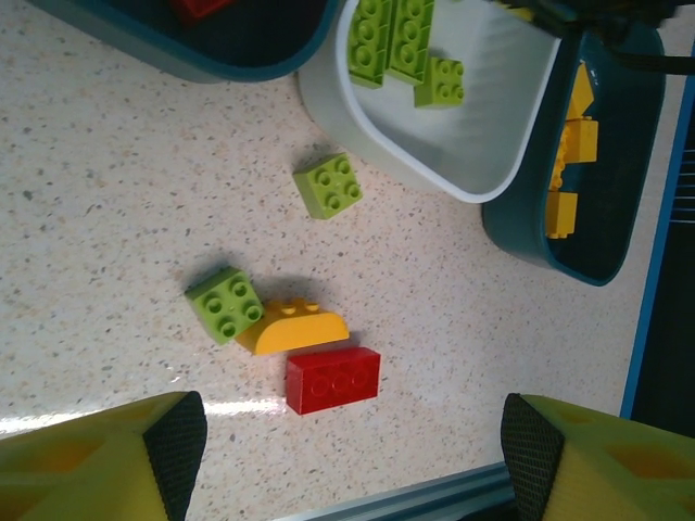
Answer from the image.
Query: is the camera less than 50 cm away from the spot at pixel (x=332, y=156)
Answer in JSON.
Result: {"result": true}
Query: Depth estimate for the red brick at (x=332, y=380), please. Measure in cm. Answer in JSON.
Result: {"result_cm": 27.7}
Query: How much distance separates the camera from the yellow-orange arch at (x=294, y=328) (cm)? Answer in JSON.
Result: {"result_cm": 24.4}
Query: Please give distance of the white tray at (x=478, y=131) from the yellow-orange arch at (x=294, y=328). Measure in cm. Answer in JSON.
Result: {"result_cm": 20.2}
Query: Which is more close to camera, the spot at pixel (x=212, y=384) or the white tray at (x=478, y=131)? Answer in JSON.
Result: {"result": "spot at pixel (x=212, y=384)"}
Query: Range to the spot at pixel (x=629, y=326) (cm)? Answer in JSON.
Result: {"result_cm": 59.6}
